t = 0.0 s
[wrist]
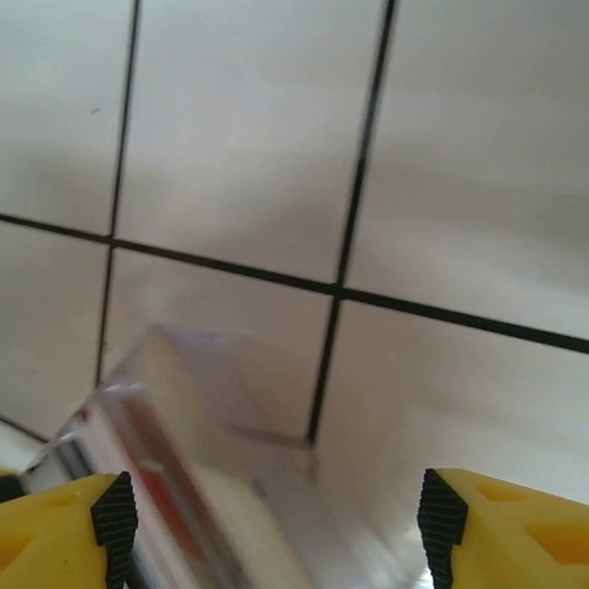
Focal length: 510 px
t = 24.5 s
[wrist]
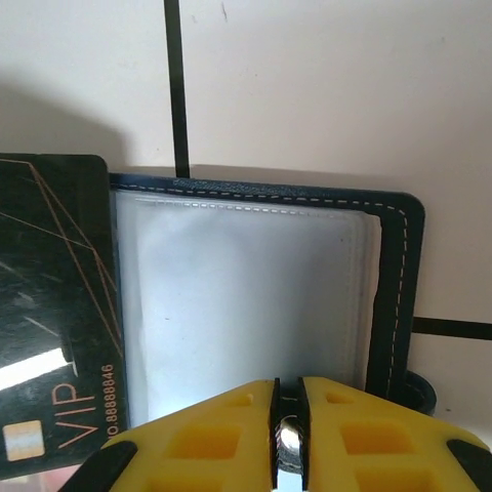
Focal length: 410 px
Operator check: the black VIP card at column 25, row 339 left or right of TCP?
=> left
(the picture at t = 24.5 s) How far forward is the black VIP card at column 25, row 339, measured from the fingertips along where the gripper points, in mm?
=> 12
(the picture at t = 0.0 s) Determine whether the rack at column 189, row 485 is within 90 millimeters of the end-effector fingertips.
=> Yes
